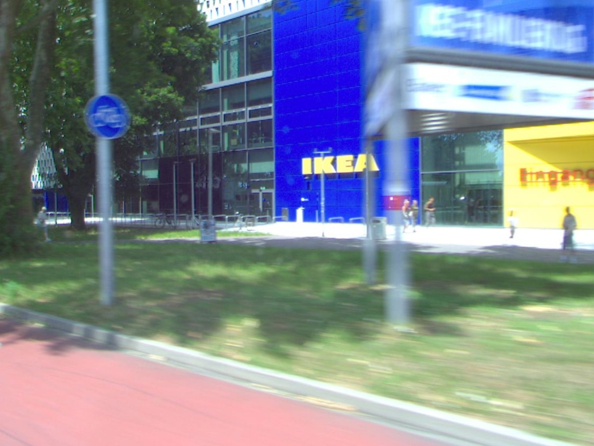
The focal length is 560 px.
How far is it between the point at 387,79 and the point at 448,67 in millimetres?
633

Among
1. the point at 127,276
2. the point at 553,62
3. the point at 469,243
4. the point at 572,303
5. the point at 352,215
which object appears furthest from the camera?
the point at 352,215

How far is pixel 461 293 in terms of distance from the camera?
28.5 ft

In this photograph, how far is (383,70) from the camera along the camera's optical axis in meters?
6.73

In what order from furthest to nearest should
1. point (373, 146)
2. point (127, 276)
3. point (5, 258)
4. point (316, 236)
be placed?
point (316, 236) > point (5, 258) > point (127, 276) > point (373, 146)

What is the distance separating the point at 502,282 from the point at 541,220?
21.6 m

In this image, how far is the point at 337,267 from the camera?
452 inches

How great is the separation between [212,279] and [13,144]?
20.3 feet

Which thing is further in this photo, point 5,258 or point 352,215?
point 352,215

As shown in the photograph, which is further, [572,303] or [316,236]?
[316,236]

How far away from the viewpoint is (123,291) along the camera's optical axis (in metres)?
8.46

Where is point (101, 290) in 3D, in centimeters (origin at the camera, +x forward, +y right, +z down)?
(854, -305, 102)

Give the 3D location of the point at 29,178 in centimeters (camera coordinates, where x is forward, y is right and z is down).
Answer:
(1354, -676, -107)

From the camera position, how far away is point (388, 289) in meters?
8.59

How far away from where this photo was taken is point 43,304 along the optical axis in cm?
789

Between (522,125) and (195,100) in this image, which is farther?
(195,100)

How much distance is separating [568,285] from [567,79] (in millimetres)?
3566

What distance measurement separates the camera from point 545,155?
96.1 feet

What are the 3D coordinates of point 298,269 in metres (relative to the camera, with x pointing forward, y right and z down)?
(10.53, 0.01, 0.83)

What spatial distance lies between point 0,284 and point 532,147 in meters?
26.8

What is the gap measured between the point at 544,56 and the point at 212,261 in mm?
8125

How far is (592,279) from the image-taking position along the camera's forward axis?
32.5 feet

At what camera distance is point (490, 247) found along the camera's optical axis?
22215 mm
